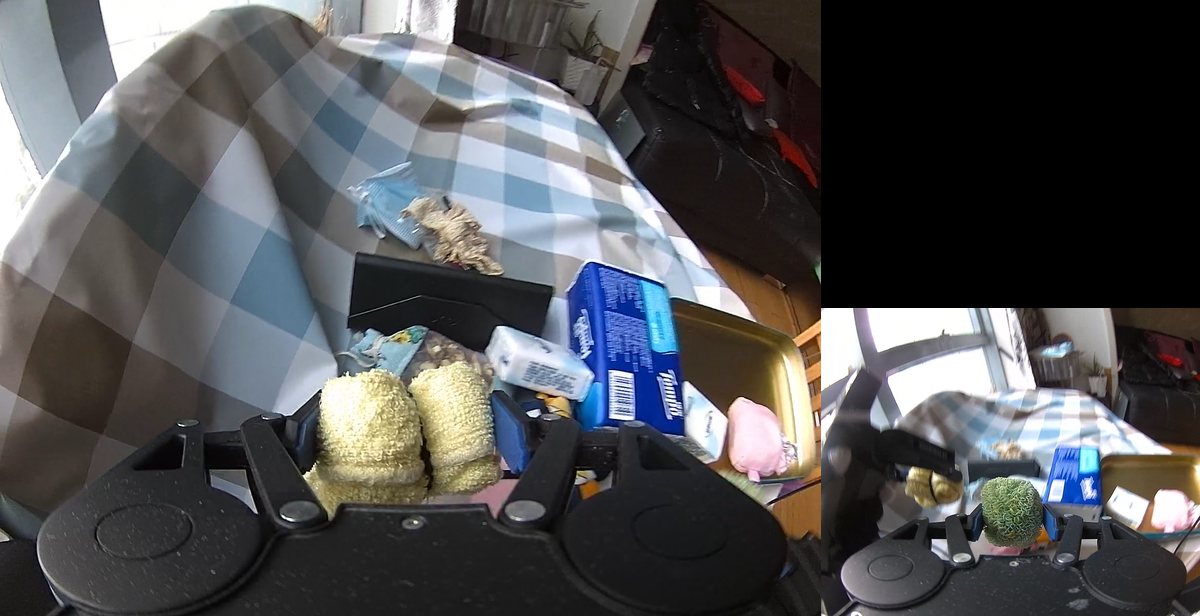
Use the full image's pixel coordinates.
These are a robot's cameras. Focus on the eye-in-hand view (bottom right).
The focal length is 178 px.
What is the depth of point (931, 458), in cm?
15.2
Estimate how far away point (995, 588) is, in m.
0.043
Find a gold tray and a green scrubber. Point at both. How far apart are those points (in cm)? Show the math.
Gold tray: pixel (1152, 464), depth ≈ 32.3 cm
Green scrubber: pixel (1012, 512), depth ≈ 10.7 cm
Difference in the image plane ≈ 32.7 cm
Depth difference = 32.3 − 10.7 = 21.6 cm
Total distance = √(difference in the image plane² + depth difference²) = √(32.7² + 21.6²) = 39.2 cm
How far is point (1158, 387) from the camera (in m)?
0.764
